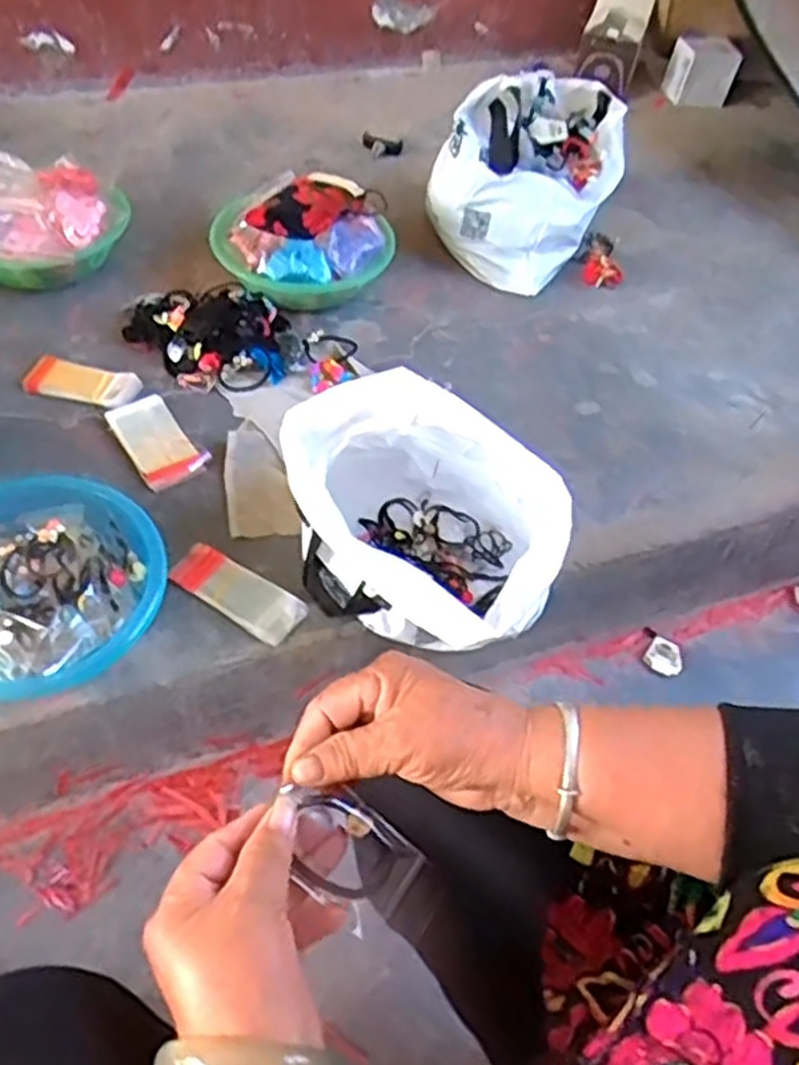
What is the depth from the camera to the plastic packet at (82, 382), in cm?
96.5
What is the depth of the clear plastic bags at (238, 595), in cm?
80.1
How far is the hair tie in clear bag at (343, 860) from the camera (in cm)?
39.9
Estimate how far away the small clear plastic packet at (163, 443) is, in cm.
90.9
